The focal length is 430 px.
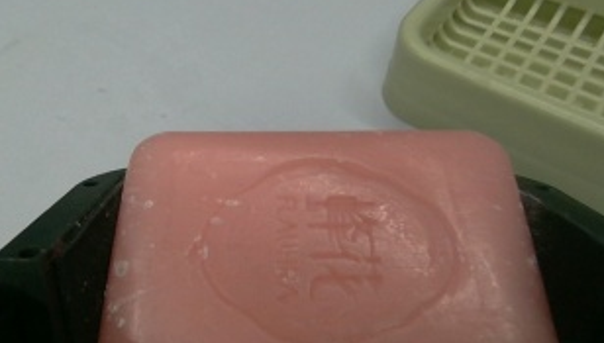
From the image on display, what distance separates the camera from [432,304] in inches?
2.62

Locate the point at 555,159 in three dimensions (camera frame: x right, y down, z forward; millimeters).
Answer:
(86, -4, 150)

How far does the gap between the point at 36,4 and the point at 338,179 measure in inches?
9.71

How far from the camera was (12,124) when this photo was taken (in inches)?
7.36

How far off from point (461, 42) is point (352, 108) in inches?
2.13

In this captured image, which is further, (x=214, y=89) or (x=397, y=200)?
(x=214, y=89)

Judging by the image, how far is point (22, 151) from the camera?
17.8 centimetres

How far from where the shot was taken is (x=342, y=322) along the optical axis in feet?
0.212

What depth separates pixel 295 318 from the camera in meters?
0.065

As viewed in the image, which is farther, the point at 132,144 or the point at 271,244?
the point at 132,144

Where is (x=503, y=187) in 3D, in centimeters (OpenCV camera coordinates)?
(3.6, 0.3, 7.9)

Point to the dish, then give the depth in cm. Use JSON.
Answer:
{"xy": [555, 71], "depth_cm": 17.1}

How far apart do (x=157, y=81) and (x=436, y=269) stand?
0.551ft

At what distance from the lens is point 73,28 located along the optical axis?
0.223 m

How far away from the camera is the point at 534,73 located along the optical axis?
17.0cm

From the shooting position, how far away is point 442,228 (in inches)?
2.89

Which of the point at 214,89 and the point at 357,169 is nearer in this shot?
the point at 357,169

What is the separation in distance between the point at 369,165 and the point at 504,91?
0.090 metres
